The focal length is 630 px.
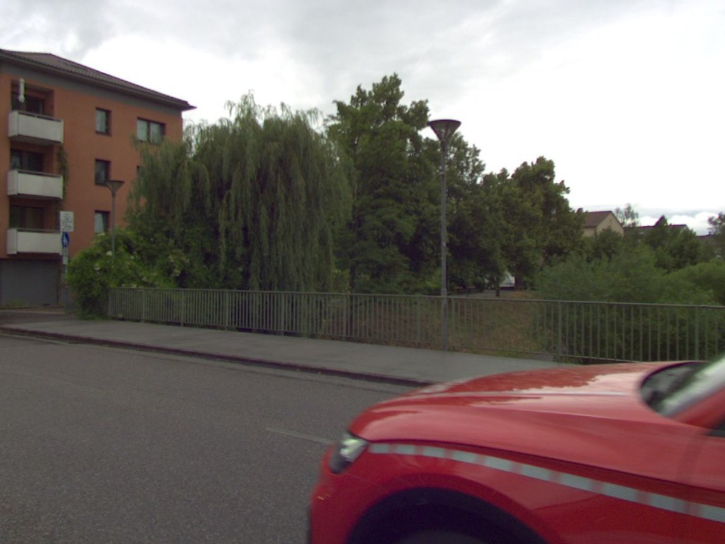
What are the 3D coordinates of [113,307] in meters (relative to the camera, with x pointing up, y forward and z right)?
(-1.09, 19.50, -7.94)

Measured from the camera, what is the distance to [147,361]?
11307 mm

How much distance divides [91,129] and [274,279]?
57.2 feet

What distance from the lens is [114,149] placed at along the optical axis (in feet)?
112

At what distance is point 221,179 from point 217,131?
173cm

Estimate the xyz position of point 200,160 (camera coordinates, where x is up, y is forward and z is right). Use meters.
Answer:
(4.10, 23.42, -6.20)

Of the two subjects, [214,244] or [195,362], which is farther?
[214,244]

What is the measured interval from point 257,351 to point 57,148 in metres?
24.6

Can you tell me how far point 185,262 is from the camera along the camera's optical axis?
2110 centimetres

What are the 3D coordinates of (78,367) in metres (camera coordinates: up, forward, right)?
(-1.58, 10.53, -4.89)

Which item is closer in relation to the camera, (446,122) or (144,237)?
(446,122)

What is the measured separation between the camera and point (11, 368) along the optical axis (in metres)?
10.0

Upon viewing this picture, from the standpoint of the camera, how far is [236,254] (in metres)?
22.3

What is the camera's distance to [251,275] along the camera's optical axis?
22.1m

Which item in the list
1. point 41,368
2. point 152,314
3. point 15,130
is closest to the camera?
point 41,368

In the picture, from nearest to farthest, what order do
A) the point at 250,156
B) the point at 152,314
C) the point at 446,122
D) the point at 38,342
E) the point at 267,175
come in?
1. the point at 446,122
2. the point at 38,342
3. the point at 152,314
4. the point at 250,156
5. the point at 267,175

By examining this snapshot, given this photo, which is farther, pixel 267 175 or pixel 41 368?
pixel 267 175

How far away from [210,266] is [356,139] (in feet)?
41.4

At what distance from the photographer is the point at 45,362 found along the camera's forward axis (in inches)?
431

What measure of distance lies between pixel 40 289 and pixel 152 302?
14915mm

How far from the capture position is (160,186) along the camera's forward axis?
22557 millimetres

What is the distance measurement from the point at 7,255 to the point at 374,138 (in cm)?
1854

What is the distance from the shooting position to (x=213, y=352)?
479 inches
